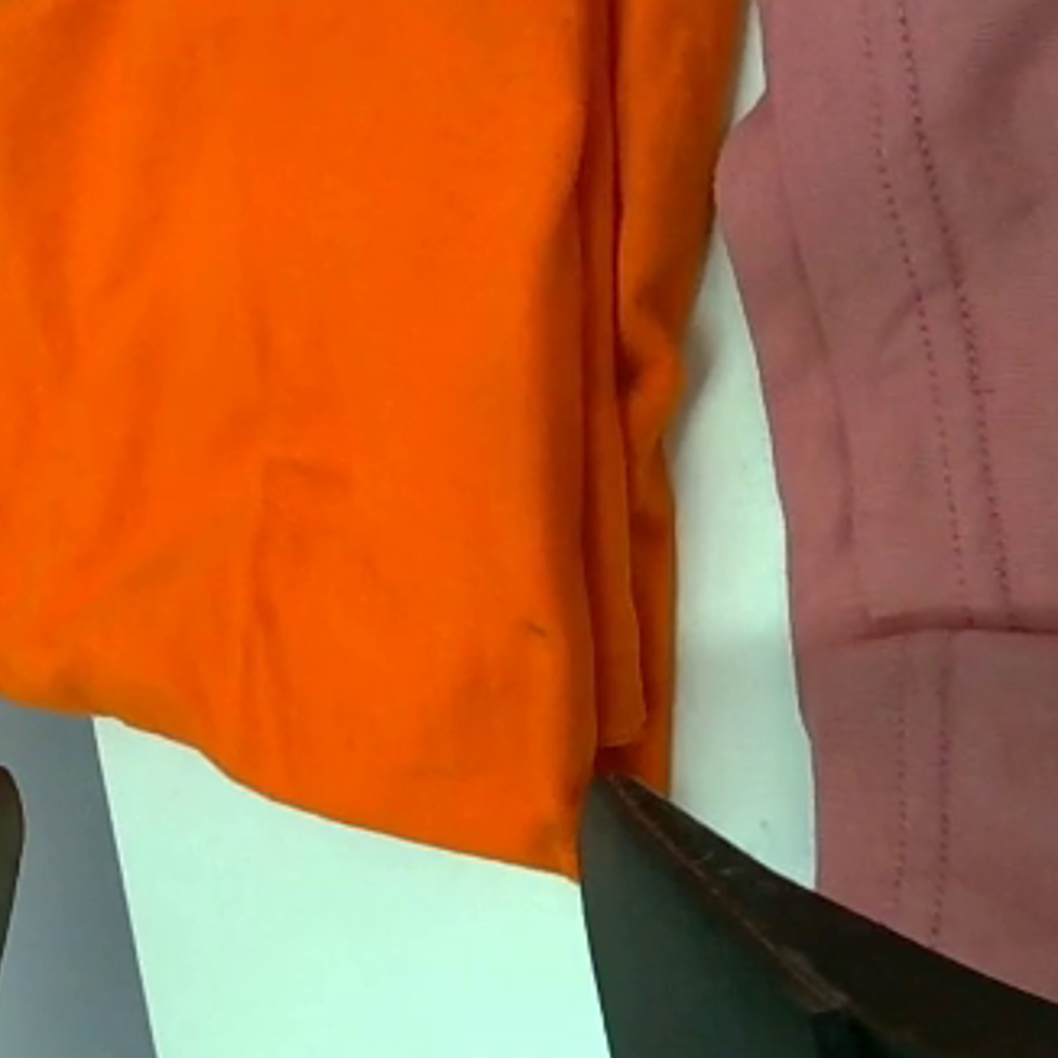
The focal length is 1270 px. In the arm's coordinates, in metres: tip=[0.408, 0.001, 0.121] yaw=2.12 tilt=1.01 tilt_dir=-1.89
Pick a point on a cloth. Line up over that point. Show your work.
Cloth: pixel (296, 167)
Spot straight below the gripper: (749, 670)
Offset right in the image ≈ -0.091 m
Offset up in the image ≈ 0.093 m
Image right, in the arm's axes = (cos(yaw), sin(yaw)) = (cos(2.12), sin(2.12)) = (-0.522, 0.853)
Image up, in the arm's axes = (-sin(yaw), cos(yaw)) = (-0.853, -0.522)
Move = offset right * image right + offset up * image up = -0.091 * (-0.522, 0.853) + 0.093 * (-0.853, -0.522) = (-0.032, -0.126) m
New position = tip + move = (0.408, 0.001) + (-0.032, -0.126) = (0.376, -0.125) m
Length of the move = sqrt((-0.032)^2 + (-0.126)^2) = 0.130 m
Lined up to begin with (within 0.02 m)? 0.130 >= 0.02, so no
